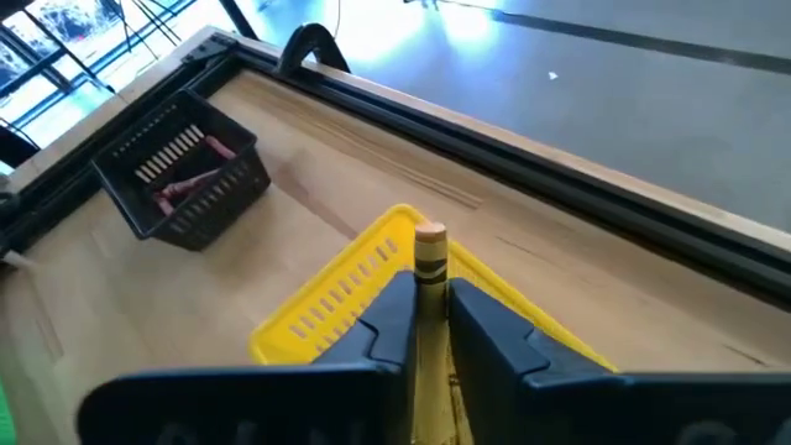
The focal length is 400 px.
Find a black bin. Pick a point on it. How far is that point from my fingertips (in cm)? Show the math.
Where the fingertips would meet: pixel (441, 291), depth: about 10.9 cm
Black bin: pixel (161, 153), depth: about 40.1 cm
Forward = object depth - fingertip depth = 40.1 - 10.9 = 29.2 cm
Right of the fingertips: about -25.4 cm
Down from the fingertips: about -8.8 cm
Total distance = sqrt(forward^2 + right^2 + down^2) = sqrt(29.2^2 + (-25.4)^2 + (-8.8)^2) = 39.7 cm
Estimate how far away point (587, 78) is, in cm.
151.7
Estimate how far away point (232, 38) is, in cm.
49.5
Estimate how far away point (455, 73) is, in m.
1.763
